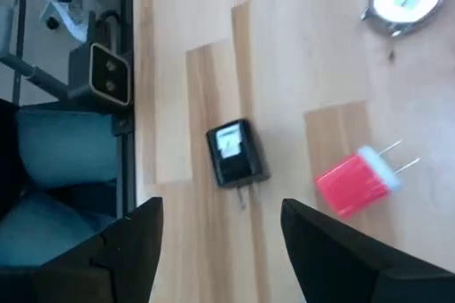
Which of left or right would make the claim 'the red plug adapter isn't on the gripper's ___' the truth, judging by the camera view?
(A) left (B) right
(A) left
Pushing the red plug adapter leftward: does that bring it nearer the image centre?
(A) no (B) yes
(B) yes
